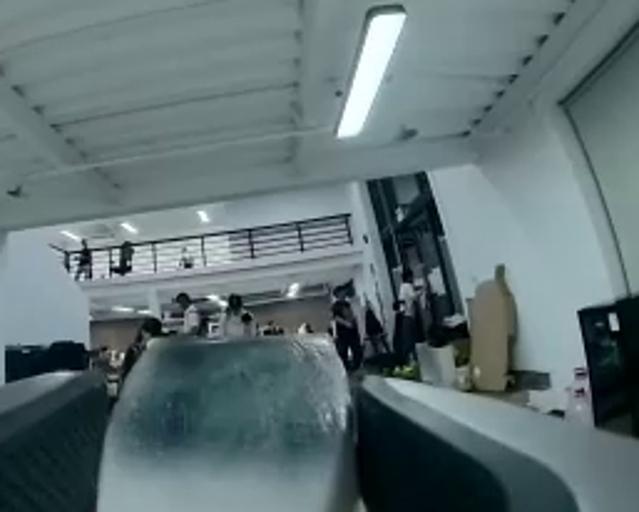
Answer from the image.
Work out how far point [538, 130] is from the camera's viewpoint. The depth is 3155mm.
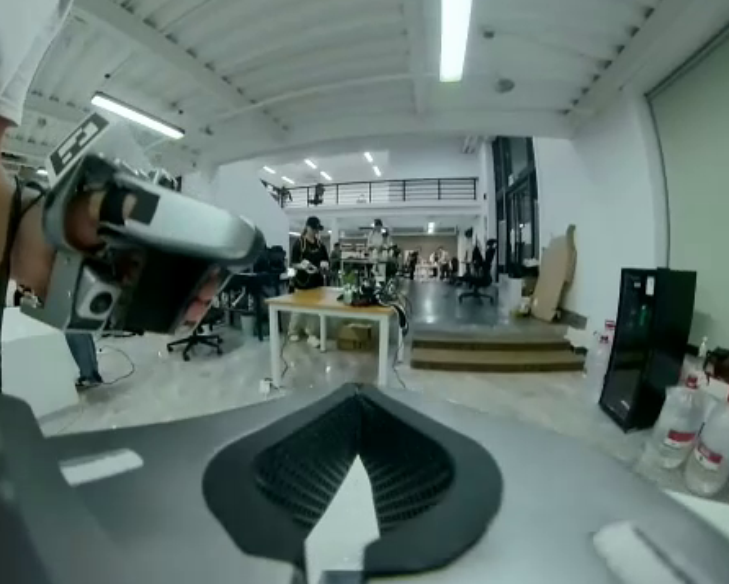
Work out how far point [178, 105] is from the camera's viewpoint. The depth is 2093mm.
